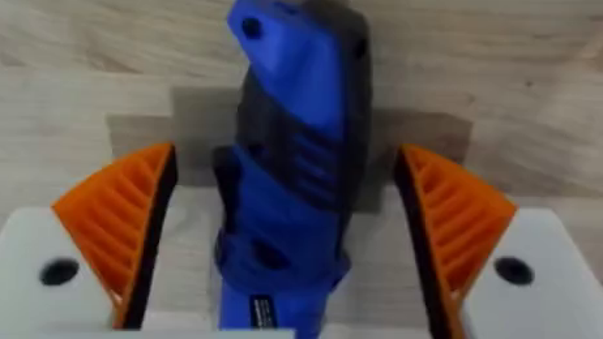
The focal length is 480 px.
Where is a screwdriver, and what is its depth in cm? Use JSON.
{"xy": [293, 172], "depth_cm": 16.6}
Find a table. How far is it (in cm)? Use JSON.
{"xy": [7, 3], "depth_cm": 18.4}
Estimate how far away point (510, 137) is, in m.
0.197
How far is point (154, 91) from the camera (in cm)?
19.7
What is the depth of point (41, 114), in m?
0.205
